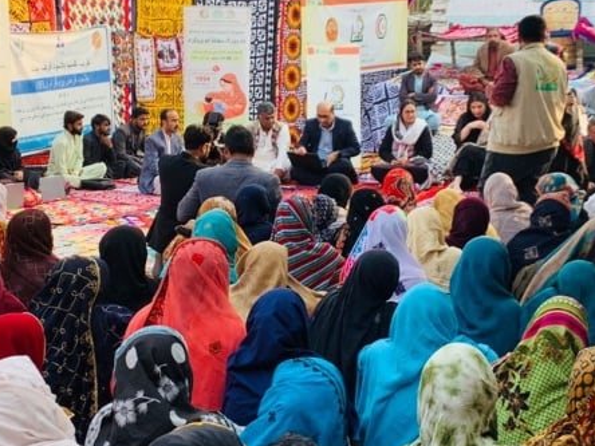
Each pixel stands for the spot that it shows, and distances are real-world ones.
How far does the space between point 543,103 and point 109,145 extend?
556 cm

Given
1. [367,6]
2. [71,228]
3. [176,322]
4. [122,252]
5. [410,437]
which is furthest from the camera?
[367,6]

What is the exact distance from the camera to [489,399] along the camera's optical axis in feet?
7.76

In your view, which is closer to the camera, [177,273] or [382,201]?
[177,273]

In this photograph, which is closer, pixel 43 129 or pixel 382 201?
pixel 382 201

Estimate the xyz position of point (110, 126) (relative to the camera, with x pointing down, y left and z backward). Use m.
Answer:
(-0.96, 1.85, -11.78)

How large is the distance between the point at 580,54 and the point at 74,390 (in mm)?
13874

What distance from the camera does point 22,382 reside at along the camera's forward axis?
242 cm

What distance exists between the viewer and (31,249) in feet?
15.0

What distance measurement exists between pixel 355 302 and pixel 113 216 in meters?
5.84

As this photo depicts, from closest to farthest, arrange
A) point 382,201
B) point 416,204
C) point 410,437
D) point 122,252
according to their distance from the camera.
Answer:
point 410,437
point 122,252
point 382,201
point 416,204

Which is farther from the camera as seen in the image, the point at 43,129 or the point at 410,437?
the point at 43,129

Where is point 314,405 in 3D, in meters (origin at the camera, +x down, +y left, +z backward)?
(0.44, -0.04, -2.87)

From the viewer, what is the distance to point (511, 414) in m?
2.94

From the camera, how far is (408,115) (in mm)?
10887

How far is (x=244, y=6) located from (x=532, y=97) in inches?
276

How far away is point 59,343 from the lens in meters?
3.82

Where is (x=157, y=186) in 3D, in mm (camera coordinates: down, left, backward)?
(-319, 1238, -10506)

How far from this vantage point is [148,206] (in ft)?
32.1

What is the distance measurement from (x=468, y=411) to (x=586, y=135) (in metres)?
5.98

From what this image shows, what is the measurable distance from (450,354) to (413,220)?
2863mm

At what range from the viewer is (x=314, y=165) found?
10.8m

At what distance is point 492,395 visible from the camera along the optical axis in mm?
2376
